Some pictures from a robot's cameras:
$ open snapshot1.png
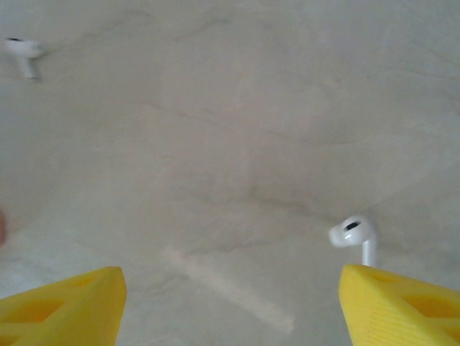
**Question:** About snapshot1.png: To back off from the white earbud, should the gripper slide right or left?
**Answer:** right

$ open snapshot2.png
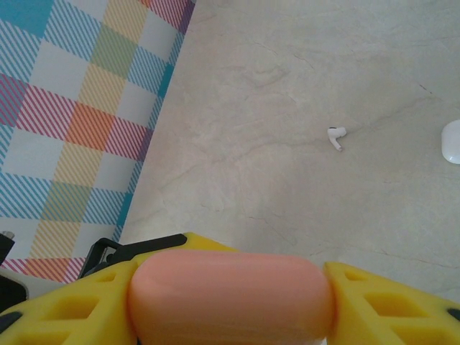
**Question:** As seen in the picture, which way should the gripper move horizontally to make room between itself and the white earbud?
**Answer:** left

